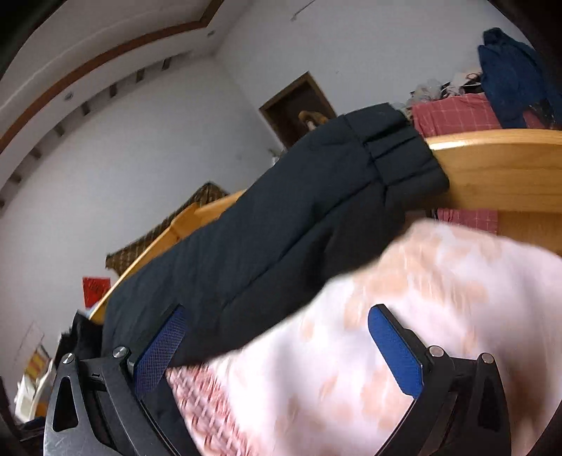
Question: Now determine: pixel (174, 159) or pixel (247, 143), which is farther from the camera?
(A) pixel (247, 143)
(B) pixel (174, 159)
Answer: A

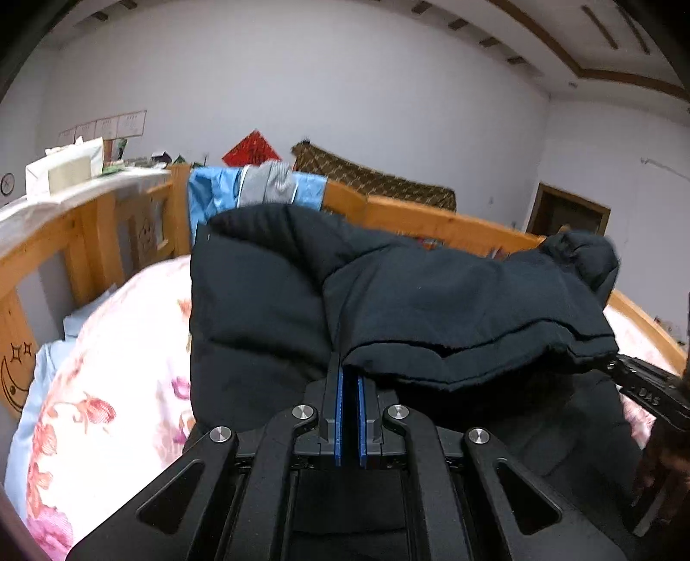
Question: Now determine: pixel (467, 159) or pixel (230, 132), which is farther from the camera?
(A) pixel (230, 132)
(B) pixel (467, 159)
Answer: B

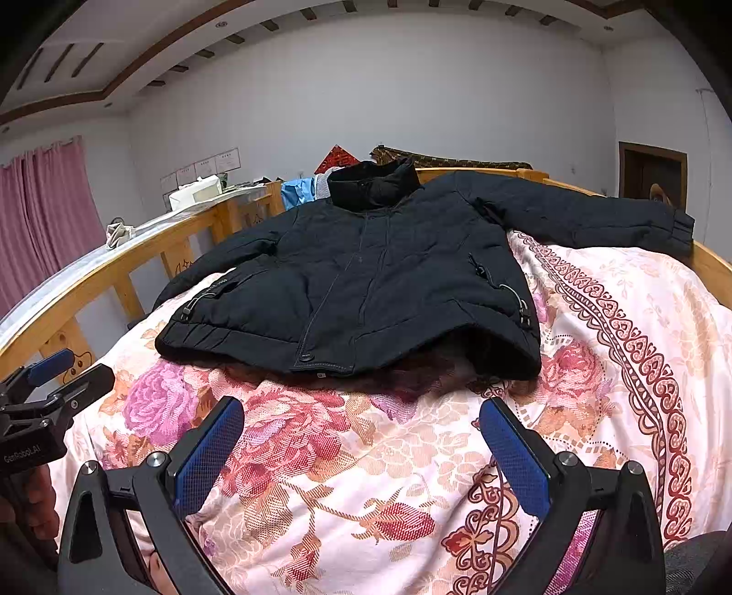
Question: Now determine: pixel (567, 339) or pixel (163, 424), which is farther from the camera?
(A) pixel (163, 424)
(B) pixel (567, 339)
Answer: B

